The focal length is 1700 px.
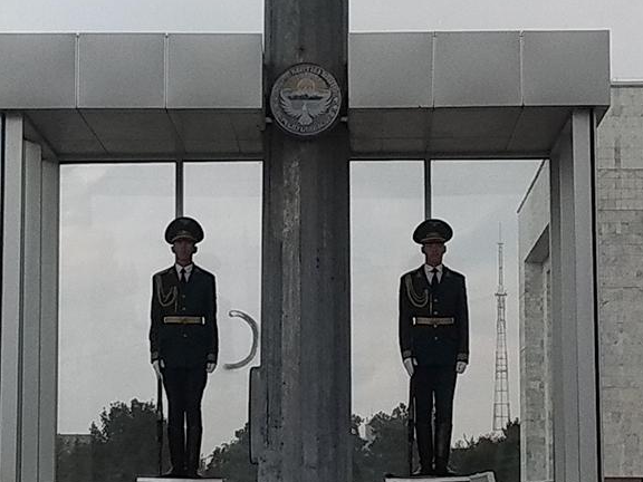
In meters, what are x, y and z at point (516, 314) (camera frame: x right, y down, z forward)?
(1.31, 0.49, 11.43)

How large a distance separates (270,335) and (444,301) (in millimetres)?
1113

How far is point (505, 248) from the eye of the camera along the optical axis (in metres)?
11.4

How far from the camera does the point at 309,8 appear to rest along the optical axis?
10.6 metres

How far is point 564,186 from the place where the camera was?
435 inches

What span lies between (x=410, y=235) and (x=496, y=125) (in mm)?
1020

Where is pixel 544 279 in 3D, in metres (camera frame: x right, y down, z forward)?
(1.48, 0.26, 11.27)

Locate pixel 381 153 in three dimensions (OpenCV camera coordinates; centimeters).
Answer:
(40, -59, 1148)

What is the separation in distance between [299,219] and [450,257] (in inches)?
52.3

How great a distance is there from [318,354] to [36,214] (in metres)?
2.13

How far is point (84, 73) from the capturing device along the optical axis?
10317mm

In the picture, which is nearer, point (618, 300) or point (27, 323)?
point (27, 323)

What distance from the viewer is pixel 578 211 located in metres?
10.3

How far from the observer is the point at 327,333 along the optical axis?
34.3 ft

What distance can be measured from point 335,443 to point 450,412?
2.41 feet

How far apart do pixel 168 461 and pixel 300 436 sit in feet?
4.73

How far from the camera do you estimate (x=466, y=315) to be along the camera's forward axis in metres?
10.4

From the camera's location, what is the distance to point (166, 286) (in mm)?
10410

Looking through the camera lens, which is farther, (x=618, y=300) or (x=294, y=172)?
(x=618, y=300)

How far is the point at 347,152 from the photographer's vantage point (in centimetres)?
1086
